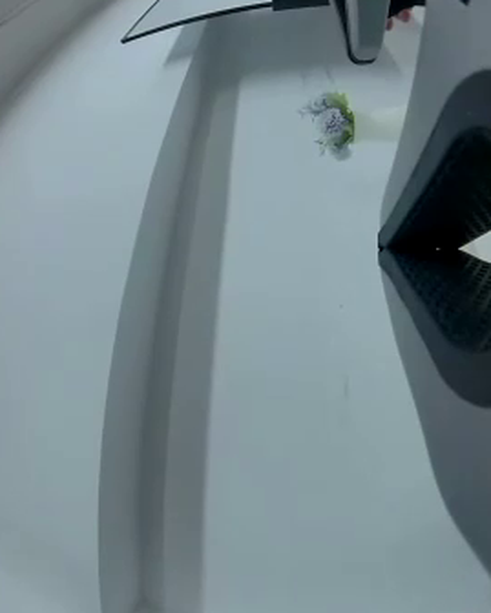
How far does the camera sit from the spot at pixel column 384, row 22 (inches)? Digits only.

5.3

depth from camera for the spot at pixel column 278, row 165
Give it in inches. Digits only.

29.9

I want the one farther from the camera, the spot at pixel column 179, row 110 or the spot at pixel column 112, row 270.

spot at pixel column 179, row 110

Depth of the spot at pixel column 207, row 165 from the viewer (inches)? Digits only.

32.4

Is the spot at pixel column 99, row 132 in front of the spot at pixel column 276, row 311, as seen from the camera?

nope

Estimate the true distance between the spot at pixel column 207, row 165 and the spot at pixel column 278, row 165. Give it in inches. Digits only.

9.6

